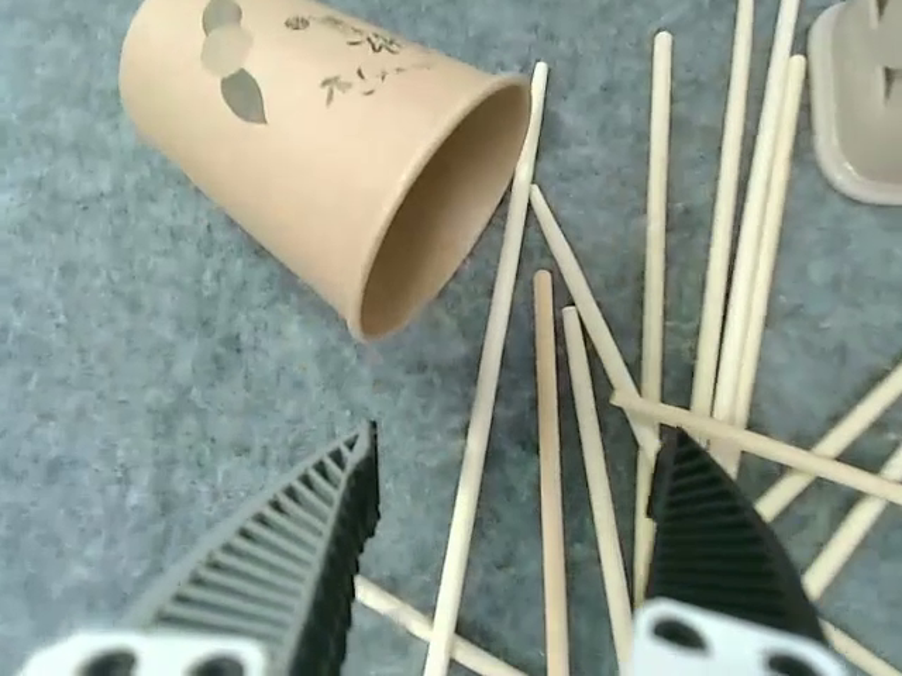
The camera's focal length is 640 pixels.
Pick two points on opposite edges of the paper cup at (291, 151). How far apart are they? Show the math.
Actual size ≈ 9.7 cm
Opposite edges: (120, 89), (486, 223)
Size in the image = √((486 - 120)² + (223 - 89)²) = 390 px
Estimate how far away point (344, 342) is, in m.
0.183
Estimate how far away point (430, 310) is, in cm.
18.4
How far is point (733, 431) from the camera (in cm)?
17.2
